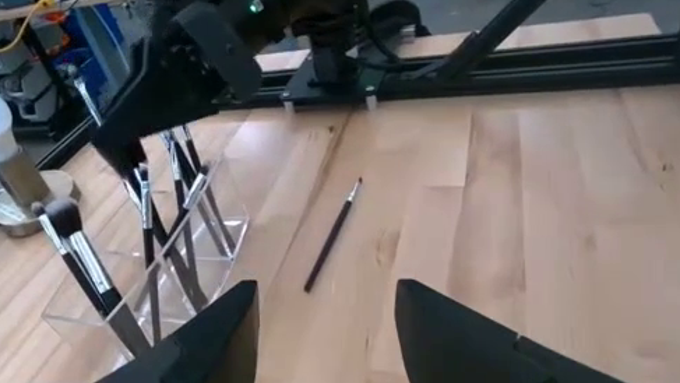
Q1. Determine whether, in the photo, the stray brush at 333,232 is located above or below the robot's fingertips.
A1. Above

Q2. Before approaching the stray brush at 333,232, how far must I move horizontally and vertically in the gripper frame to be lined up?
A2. Right 0.026 m, down 0.084 m

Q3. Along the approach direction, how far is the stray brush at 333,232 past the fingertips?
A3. 0.269 m

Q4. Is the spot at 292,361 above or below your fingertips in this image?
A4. Below

